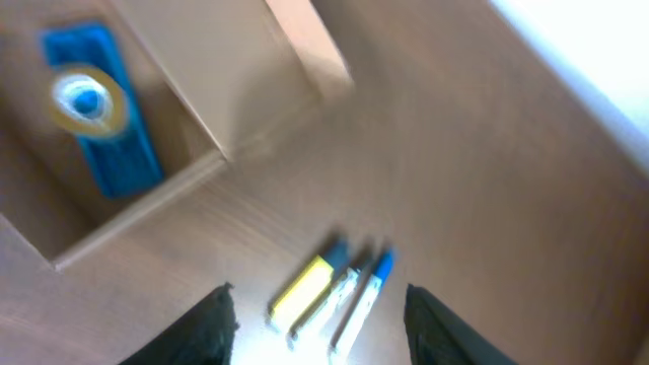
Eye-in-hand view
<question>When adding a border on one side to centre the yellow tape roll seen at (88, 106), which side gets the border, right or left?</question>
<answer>Left.</answer>
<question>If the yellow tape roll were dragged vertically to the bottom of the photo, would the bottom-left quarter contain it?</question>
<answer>Yes.</answer>
